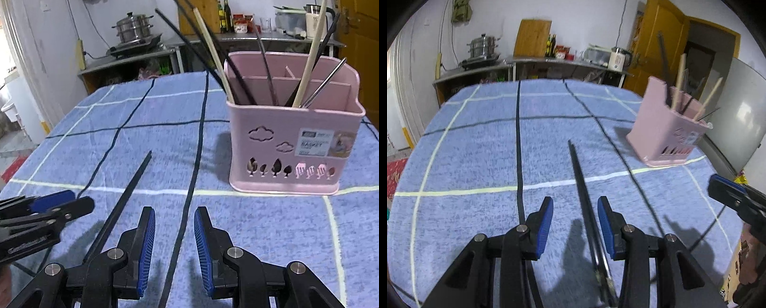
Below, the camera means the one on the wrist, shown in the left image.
### Looking at this photo, what's the depth of pixel (173, 208) (millimetres)? Return JSON.
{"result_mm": 237}

### Give the depth of the pink utensil basket near (293, 134) relative to the camera. (Unit: millimetres) Return JSON.
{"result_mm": 182}

### So how far away from us is pixel (268, 190) in this picture (millimetres)? Return JSON.
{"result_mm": 232}

### What depth does the camera see pixel (78, 128) at (millimetres)? Return JSON.
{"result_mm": 448}

### Which has the lower depth value, pixel (128, 245) or pixel (344, 126)? Return JSON.
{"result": "pixel (128, 245)"}

### Which has the lower depth value, pixel (183, 172) or pixel (176, 58)? Return JSON.
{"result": "pixel (183, 172)"}

